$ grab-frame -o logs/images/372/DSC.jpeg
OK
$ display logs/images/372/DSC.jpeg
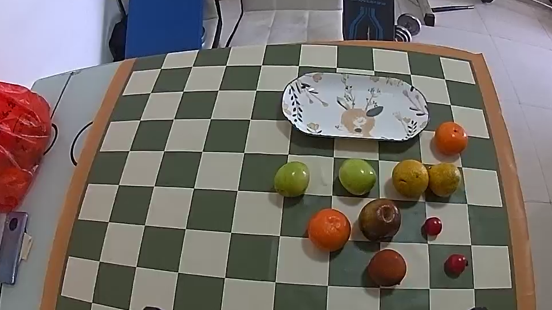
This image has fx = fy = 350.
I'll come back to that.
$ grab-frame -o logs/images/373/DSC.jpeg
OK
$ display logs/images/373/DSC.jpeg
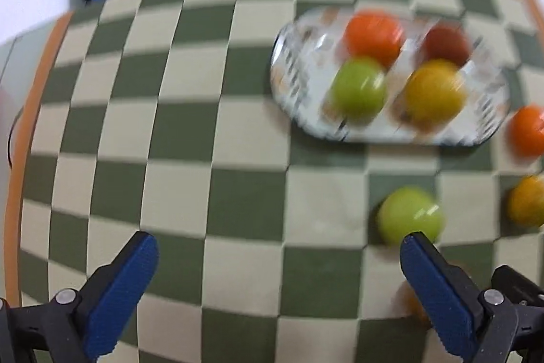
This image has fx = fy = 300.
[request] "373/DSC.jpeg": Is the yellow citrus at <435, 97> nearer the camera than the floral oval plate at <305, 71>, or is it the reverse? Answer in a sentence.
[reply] That's the yellow citrus.
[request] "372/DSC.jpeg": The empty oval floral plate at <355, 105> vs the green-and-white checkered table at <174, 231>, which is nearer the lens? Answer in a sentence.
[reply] The green-and-white checkered table is nearer the lens.
